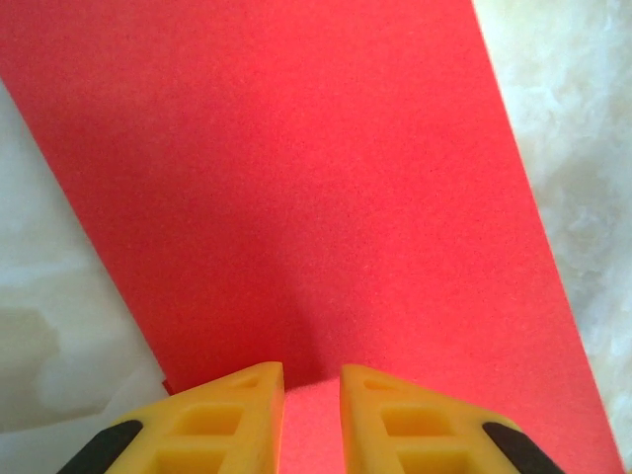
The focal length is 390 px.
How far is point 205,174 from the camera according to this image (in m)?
0.078

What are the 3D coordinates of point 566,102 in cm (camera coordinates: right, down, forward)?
(9.0, -4.8, 13.5)

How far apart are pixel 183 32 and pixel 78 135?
0.027 meters

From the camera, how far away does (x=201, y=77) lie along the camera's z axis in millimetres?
75

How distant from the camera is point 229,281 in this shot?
0.083 metres

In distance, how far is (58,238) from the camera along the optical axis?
0.066 metres

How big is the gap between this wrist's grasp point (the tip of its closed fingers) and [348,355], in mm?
11

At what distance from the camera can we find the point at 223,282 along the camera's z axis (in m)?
0.083

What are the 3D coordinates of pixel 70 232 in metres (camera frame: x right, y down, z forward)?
(-0.041, -0.001, 0.067)

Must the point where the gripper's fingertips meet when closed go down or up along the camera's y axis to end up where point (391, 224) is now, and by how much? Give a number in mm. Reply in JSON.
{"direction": "up", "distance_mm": 38}

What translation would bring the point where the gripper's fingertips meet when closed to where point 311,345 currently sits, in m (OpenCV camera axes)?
(0.000, -0.009, 0.000)

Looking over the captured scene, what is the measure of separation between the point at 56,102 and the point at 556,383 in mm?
161

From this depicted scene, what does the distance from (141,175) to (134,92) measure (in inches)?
0.59

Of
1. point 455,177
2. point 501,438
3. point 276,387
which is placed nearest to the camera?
point 501,438

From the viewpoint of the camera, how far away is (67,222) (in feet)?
0.217

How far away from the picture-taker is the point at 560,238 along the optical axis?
0.500ft

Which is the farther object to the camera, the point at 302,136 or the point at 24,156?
the point at 302,136

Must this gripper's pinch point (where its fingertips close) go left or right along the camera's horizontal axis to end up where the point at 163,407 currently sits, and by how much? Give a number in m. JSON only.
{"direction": "left", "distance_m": 0.027}

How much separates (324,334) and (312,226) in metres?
0.027

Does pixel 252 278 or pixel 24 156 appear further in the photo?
pixel 252 278

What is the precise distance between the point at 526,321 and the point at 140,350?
0.368ft

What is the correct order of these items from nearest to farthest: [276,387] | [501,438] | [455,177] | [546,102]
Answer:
[501,438] → [276,387] → [455,177] → [546,102]

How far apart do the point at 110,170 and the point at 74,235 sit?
0.013 metres

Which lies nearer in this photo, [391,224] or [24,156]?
[24,156]

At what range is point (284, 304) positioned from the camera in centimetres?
8.9

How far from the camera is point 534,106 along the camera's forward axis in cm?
12.6

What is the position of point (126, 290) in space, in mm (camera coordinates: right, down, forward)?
(-35, 10, 74)
